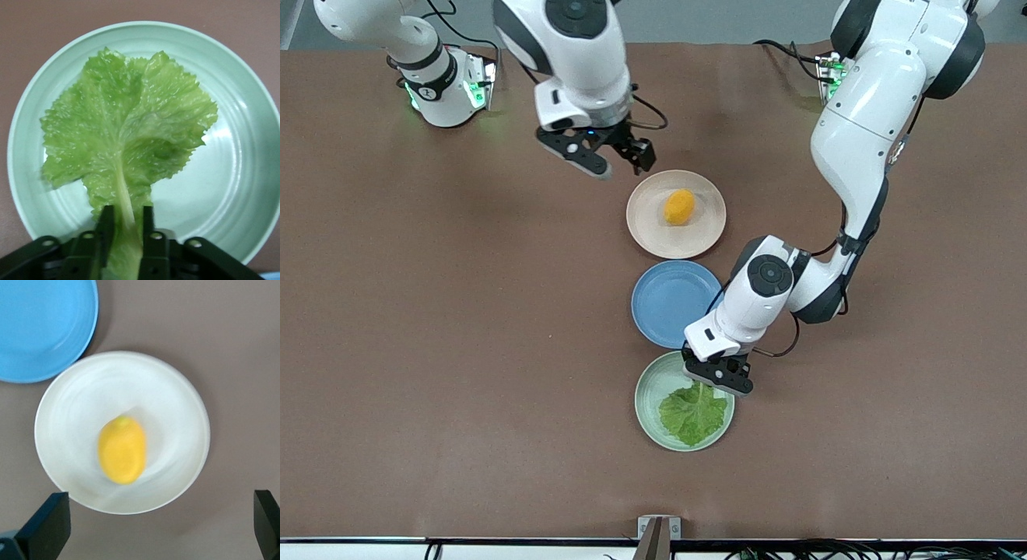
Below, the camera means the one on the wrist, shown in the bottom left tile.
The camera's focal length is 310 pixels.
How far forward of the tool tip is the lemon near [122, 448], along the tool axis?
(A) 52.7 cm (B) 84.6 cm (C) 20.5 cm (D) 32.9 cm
(C)
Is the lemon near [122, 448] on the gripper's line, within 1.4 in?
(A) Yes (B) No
(B)
